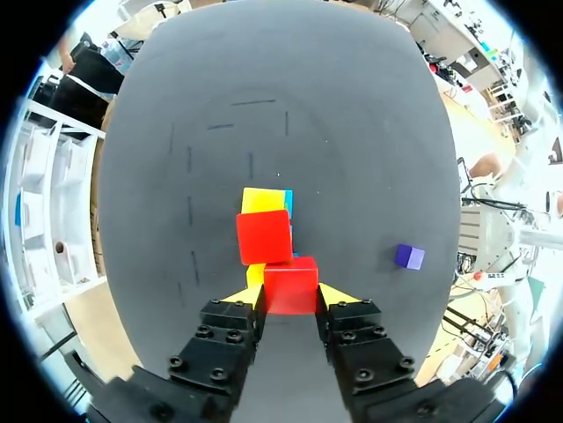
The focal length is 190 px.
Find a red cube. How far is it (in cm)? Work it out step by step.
Position in the image: (262, 233)
Opposite edges: (238, 240), (290, 235)
Apparent size = √((290 − 238)² + (240 − 235)²) = 52 px
Actual size ≈ 2.9 cm
Depth = focal length × actual size / apparent size = 190 × 2.9 / 52 = 10.6 cm
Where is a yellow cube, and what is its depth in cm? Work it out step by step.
Position in the image: (259, 200)
Opposite edges: (243, 199), (284, 202)
Apparent size = √((284 − 243)² + (202 − 199)²) = 41 px
Actual size ≈ 3.0 cm
Depth = focal length × actual size / apparent size = 190 × 3.0 / 41 = 13.9 cm
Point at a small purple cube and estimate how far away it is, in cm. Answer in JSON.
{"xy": [409, 257], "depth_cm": 20.7}
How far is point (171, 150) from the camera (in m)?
0.206
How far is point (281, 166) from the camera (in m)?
0.220
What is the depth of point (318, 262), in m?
0.228
